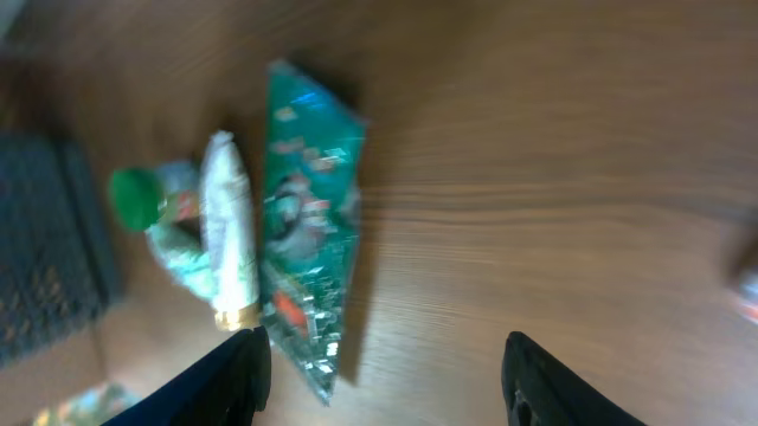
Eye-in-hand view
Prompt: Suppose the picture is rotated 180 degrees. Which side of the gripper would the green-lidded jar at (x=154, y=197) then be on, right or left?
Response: right

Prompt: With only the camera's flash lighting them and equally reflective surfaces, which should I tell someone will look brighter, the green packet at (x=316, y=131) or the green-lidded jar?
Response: the green packet

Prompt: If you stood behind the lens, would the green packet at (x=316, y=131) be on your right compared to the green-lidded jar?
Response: yes

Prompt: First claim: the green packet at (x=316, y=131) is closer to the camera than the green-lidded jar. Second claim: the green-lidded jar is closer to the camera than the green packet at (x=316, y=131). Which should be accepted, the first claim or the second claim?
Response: the first claim

